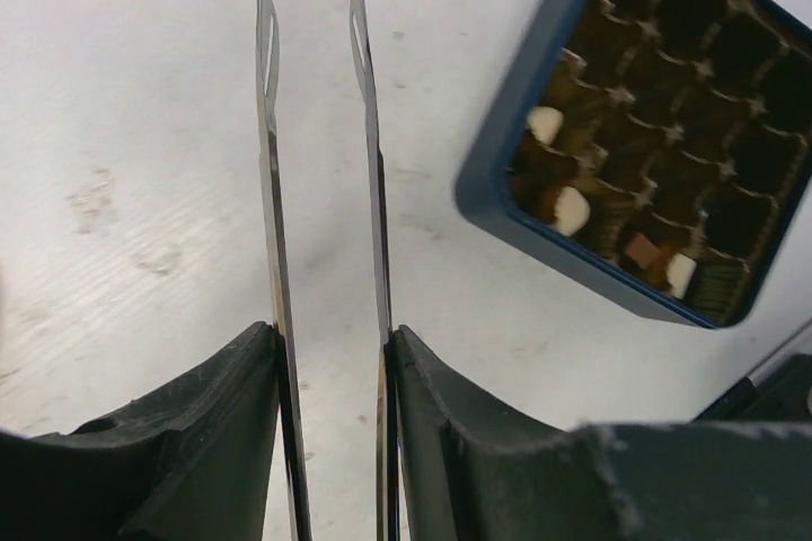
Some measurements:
1. Give the horizontal offset in the image from the fingertips to the compartmented box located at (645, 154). Round it. Tell me briefly.
18 cm to the right, more or less.
2. The compartmented box — how far ahead of the fingertips along the approach axis? Round it. Tell me briefly.
About 16 cm, forward only.
